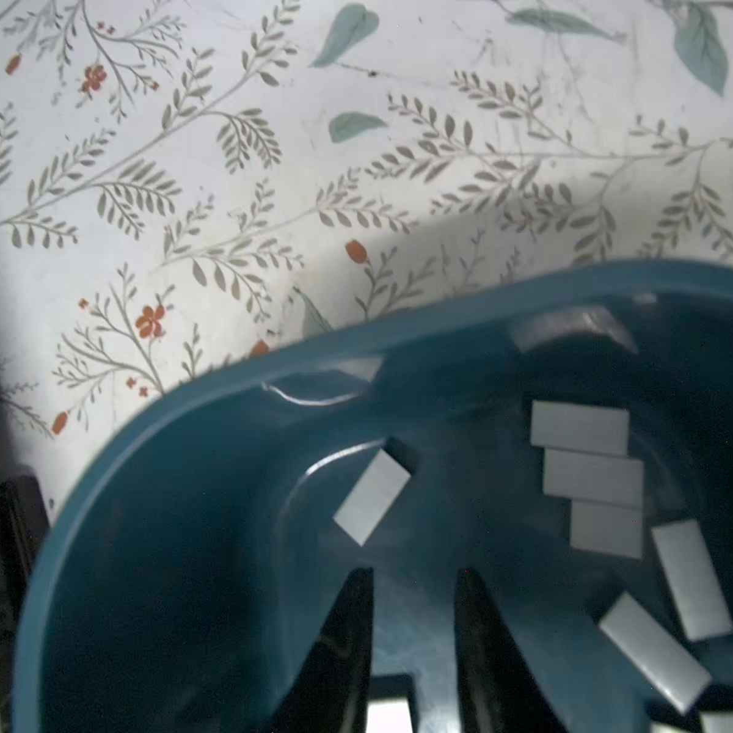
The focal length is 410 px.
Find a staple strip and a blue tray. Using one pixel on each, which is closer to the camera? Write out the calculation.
Staple strip: pixel (371, 499), depth ~ 12.7 cm
Blue tray: pixel (167, 458), depth ~ 8.8 cm
Compare the depths: 8.8 < 12.7
Answer: blue tray
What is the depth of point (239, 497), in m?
0.121
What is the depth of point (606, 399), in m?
0.122
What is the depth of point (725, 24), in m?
0.141
